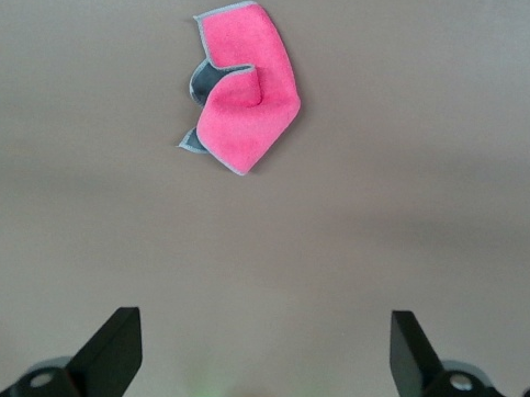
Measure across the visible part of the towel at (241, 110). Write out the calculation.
Actual size ≈ 21.2 cm
Endpoints: (234, 171), (254, 3)
Size in pixels = √((254 - 234)² + (171 - 3)²) = 169 px
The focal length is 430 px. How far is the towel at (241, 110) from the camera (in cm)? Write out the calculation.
Depth = focal length · actual size / size in pixels = 430 · 21.2 / 169 = 53.9 cm
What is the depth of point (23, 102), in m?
0.552
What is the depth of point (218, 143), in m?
0.538
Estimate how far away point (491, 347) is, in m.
0.656
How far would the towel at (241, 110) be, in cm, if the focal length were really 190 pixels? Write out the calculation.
Depth = focal length · actual size / size in pixels = 190 · 21.2 / 169 = 23.8 cm
